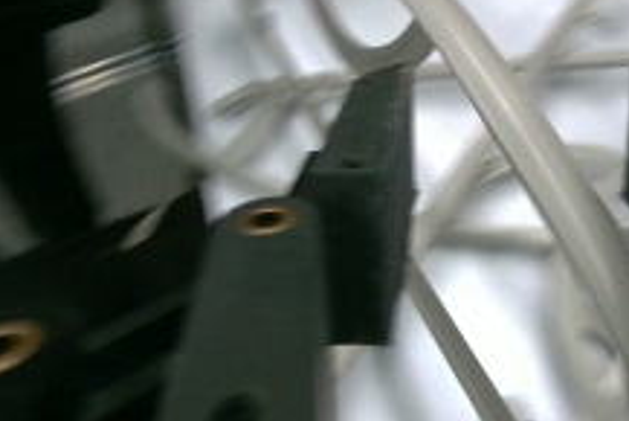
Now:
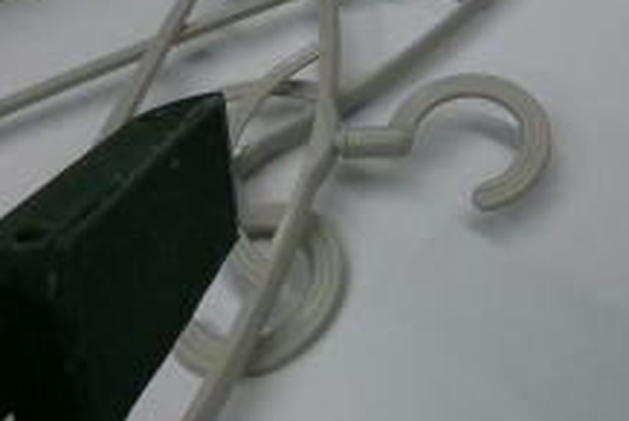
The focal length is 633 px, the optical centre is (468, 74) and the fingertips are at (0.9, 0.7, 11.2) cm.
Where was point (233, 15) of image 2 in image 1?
[609, 62]
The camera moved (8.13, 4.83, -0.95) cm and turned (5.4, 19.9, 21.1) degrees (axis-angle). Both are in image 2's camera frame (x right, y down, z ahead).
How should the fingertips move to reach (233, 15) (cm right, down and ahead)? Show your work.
Match in image 1: (609, 62)
Lens distortion: small
Corrected for the turn = (609, 62) rotated by (-5.4, -19.9, -21.1) degrees = (389, 112)
Disparity in x = 389 - 233 = 156 px
Pixels from centre = 389 - 468 = -79 px
Depth = (focal length * move right - pixels from centre * move ahead) / disparity = (633 * 8.13 - (-79) * (-0.95)) / 156 = (5146.29 - 75.05) / 156 = 5071.24 / 156 = 32.5 cm
Right of the camera = (x - centre x) * depth / focal length = (233 - 468) * 32.5 / 633 = -12.1 cm
Down from the camera = (y - centre y) * depth / focal length = (15 - 74) * 32.5 / 633 = -3.0 cm
Offset = (right, down, depth) - fingertips = (-12.1, -3.0, 32.5) - (0.9, 0.7, 11.2) = (-13.0, -3.7, 21.3) cm
Between the fingers? no
